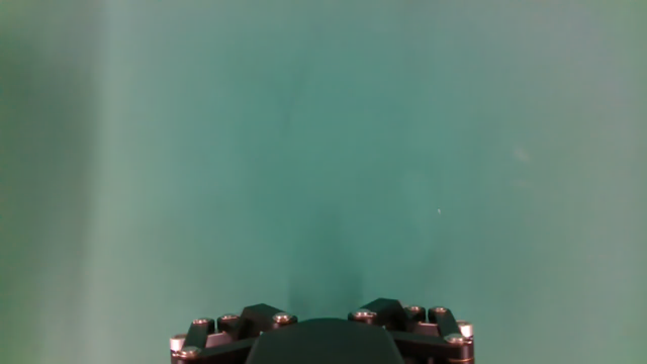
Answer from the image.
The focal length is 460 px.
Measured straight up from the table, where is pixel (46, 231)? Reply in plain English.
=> Its height is 0.0 centimeters.
